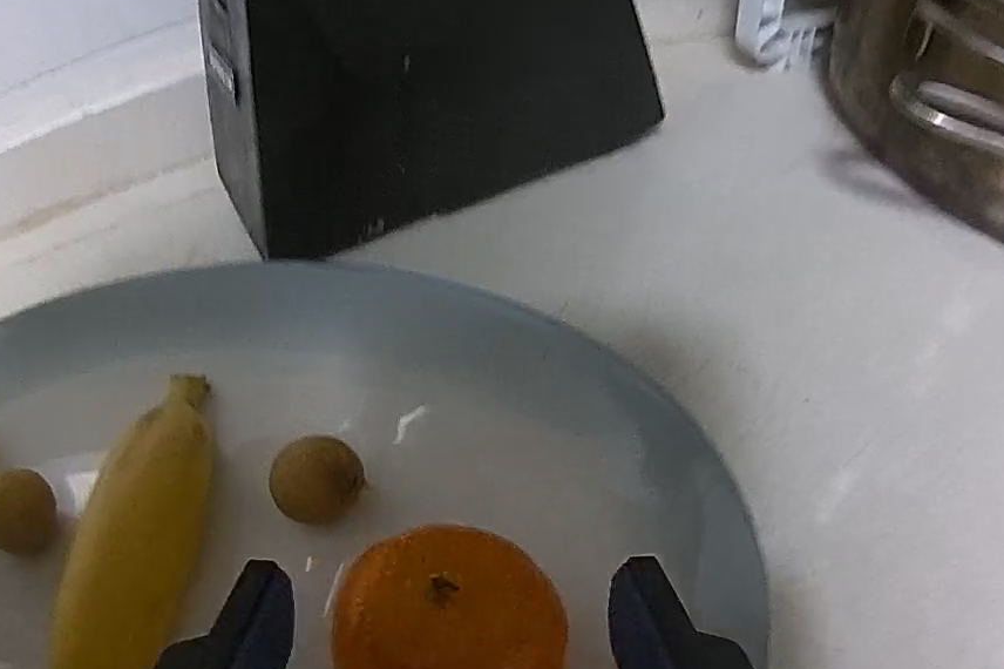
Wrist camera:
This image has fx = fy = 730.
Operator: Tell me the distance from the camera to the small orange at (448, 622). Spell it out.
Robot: thirteen centimetres
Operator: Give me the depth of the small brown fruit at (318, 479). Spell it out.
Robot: eighteen centimetres
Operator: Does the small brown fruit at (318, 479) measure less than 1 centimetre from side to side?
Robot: no
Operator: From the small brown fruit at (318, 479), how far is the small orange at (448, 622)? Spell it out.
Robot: six centimetres
